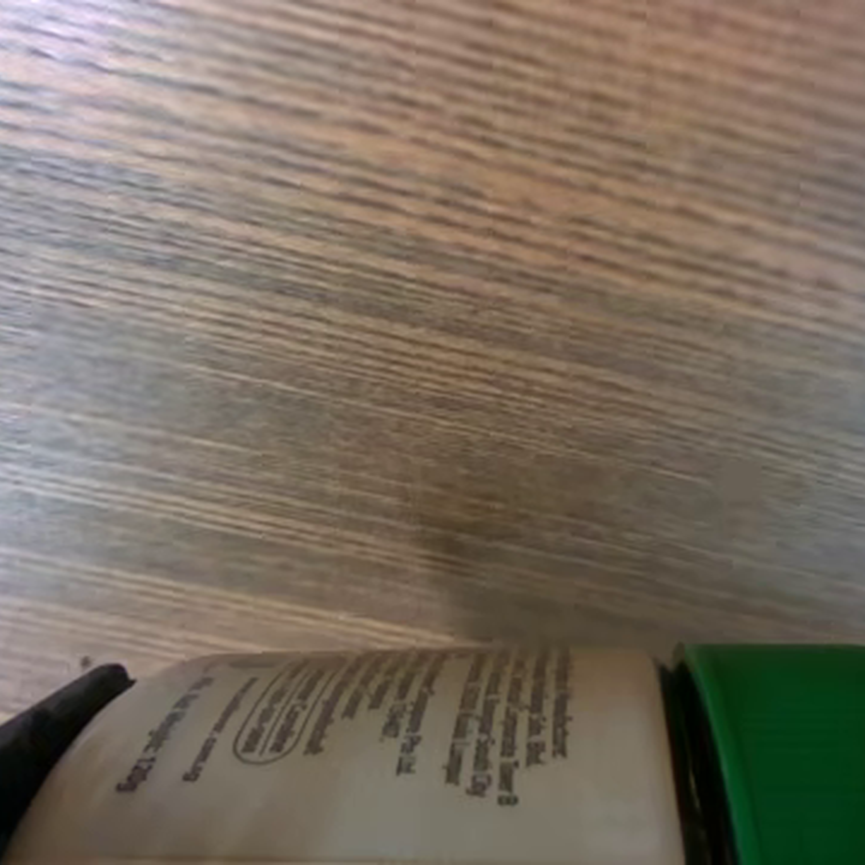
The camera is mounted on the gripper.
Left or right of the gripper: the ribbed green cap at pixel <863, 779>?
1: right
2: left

1

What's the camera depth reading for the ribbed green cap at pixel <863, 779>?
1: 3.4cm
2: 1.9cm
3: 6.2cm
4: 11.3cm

3

